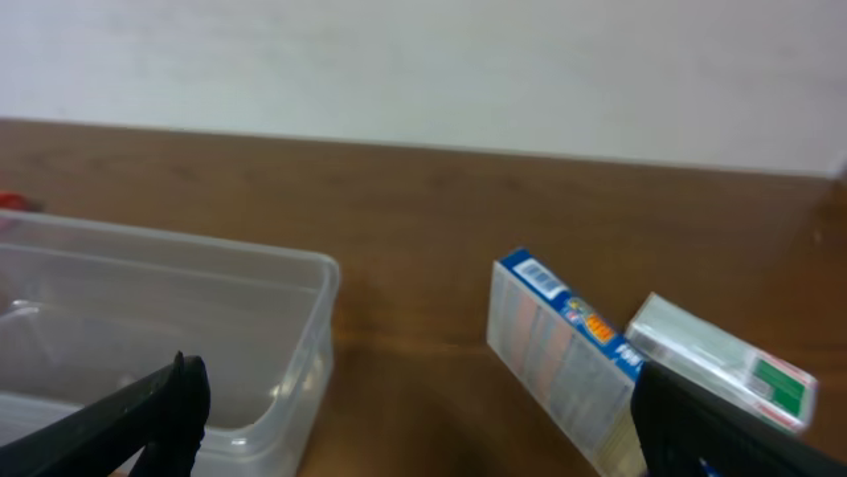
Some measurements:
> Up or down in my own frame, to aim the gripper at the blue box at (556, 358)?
To aim directly at the blue box at (556, 358), the end effector must shift, in its own frame, down.
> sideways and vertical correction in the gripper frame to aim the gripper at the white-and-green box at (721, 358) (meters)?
Go 0.224 meters to the right and 0.142 meters down.
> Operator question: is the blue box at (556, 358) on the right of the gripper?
yes
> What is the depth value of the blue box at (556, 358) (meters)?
0.272 meters.
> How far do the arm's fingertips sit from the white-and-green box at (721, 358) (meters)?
The white-and-green box at (721, 358) is 0.321 meters away.
